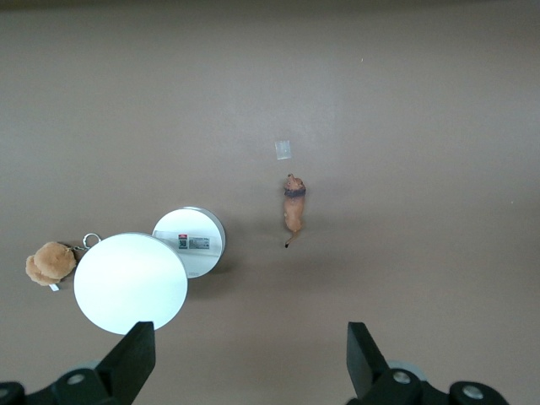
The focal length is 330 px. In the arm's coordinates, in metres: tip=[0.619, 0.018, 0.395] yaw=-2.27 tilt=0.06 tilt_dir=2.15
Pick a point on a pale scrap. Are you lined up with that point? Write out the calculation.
Pale scrap: pixel (284, 148)
Spot straight below the gripper: (270, 208)
Offset right in the image ≈ 0.025 m
Offset up in the image ≈ 0.101 m
Image right, in the arm's axes = (cos(yaw), sin(yaw)) = (cos(-2.27), sin(-2.27)) = (-0.644, -0.765)
Image up, in the arm's axes = (-sin(yaw), cos(yaw)) = (0.765, -0.644)
Move = offset right × image right + offset up × image up = 0.025 × (-0.644, -0.765) + 0.101 × (0.765, -0.644) = (0.061, -0.084) m
Target = tip + move = (0.619, 0.018) + (0.061, -0.084) = (0.680, -0.066) m
Distance to move = √(0.061² + (-0.084)²) = 0.104 m
Lined up (within 0.02 m)? 0.104 ≥ 0.02, so no
